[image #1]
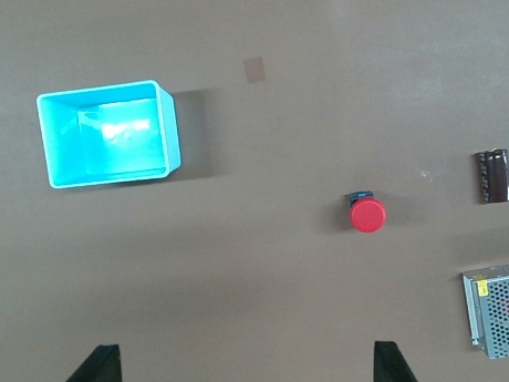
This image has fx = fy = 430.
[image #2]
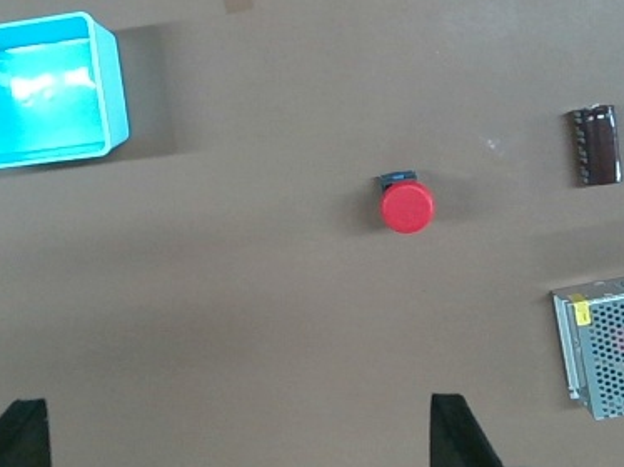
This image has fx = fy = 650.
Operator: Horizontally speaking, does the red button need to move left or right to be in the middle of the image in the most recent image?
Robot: left
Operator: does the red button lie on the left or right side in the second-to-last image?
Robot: right
